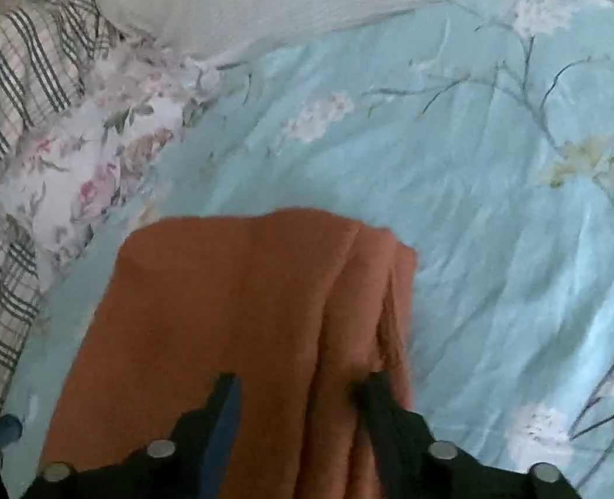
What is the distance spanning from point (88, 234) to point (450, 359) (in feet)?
1.72

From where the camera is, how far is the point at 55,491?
5.1 cm

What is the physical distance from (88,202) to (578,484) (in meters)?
0.60

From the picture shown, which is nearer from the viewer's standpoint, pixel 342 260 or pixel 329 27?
pixel 342 260

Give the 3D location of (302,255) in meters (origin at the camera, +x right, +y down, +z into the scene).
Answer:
(-0.002, 0.003, 0.166)

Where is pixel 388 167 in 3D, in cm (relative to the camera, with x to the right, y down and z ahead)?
(5.6, -5.7, 24.0)

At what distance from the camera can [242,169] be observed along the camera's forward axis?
333mm

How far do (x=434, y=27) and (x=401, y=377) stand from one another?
0.33 meters

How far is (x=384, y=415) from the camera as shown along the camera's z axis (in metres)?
0.09

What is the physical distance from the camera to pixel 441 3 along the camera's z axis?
0.961 feet

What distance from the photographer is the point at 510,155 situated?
19.4cm

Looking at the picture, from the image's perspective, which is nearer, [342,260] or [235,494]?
[235,494]

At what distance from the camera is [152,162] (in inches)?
19.20

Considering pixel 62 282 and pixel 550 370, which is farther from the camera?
pixel 62 282

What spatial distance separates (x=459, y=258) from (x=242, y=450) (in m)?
0.14

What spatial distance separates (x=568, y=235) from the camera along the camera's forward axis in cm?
15.5

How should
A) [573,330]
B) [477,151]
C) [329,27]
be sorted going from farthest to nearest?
[329,27]
[477,151]
[573,330]

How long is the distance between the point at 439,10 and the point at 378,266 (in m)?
0.31

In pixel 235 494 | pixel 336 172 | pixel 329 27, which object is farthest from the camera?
pixel 329 27

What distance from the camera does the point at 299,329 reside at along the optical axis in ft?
0.45

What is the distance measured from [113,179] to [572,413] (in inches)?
22.61

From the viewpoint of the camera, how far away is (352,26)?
372 mm

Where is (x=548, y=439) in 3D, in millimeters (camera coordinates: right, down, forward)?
(101, 75, 109)
